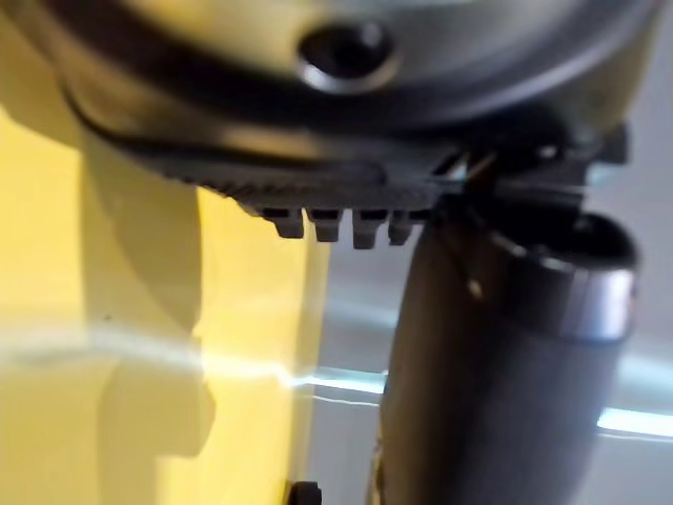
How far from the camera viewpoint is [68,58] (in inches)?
1.62

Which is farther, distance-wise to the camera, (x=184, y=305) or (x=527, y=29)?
(x=184, y=305)

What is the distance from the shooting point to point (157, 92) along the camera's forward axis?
0.044m

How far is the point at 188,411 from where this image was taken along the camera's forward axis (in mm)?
129

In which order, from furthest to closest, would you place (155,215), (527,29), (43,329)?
(155,215) > (43,329) > (527,29)

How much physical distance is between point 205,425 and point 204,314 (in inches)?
2.14

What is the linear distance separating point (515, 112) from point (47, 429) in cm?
11.3

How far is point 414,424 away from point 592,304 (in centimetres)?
3.8

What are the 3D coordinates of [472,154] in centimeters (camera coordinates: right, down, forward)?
(2.0, -1.9, 5.2)

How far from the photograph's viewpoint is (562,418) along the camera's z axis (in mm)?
50

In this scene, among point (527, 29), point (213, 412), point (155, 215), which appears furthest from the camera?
point (213, 412)

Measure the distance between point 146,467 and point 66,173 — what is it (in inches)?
3.81

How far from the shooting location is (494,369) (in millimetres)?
50

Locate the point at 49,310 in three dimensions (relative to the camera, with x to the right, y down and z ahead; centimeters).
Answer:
(-6.5, 0.9, 6.8)

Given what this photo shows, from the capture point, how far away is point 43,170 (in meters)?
0.063

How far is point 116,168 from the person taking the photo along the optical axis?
8.2cm

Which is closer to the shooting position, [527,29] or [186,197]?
[527,29]

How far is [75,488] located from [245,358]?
0.107 m

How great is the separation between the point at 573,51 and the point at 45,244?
100mm

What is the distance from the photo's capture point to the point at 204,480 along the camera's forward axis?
0.150 m

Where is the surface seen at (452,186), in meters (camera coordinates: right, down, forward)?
(0.020, -0.016, 0.061)

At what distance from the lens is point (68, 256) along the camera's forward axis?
71 mm

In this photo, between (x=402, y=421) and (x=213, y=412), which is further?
(x=213, y=412)
